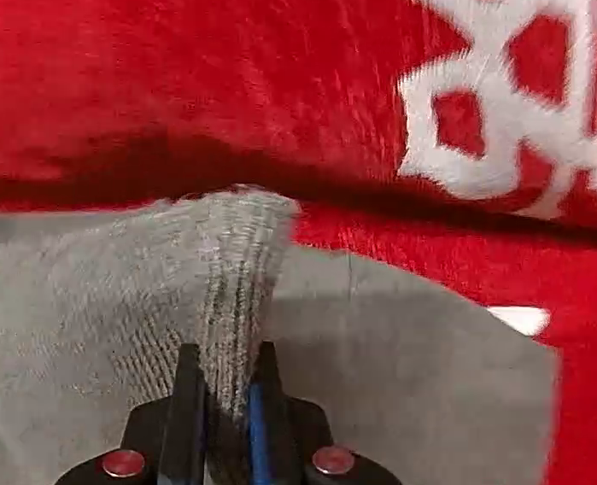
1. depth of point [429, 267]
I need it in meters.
0.266 m, roughly.
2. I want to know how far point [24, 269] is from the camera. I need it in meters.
I'd say 0.175 m.
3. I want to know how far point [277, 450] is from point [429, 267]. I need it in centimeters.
Close to 19.5 cm.
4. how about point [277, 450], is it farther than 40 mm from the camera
yes
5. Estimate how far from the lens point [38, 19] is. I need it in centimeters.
18.2 cm or so.
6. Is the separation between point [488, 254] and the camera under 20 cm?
no
